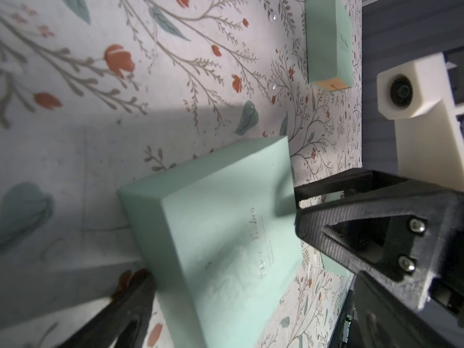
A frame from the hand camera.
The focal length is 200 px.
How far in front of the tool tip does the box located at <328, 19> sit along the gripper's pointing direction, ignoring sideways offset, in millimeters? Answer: Around 220 millimeters forward.
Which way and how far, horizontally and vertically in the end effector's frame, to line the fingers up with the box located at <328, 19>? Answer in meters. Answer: It's 0.088 meters to the right and 0.127 meters up in the gripper's frame.
